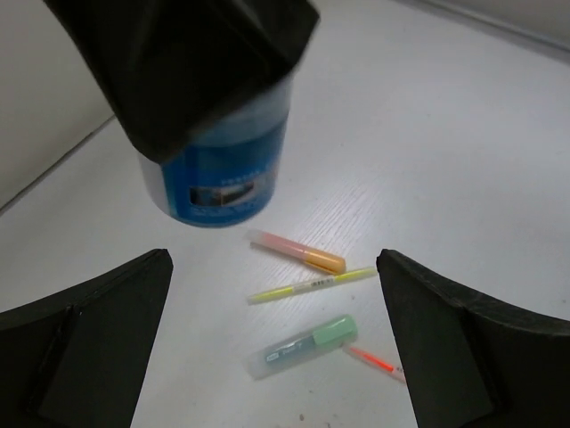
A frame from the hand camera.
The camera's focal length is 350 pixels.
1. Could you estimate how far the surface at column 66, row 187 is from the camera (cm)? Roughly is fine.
Approximately 50 centimeters
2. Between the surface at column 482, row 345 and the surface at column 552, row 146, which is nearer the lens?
The surface at column 482, row 345
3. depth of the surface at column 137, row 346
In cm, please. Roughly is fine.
Approximately 12 centimeters
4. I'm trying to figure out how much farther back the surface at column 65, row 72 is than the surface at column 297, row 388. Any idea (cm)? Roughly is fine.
Approximately 14 centimeters
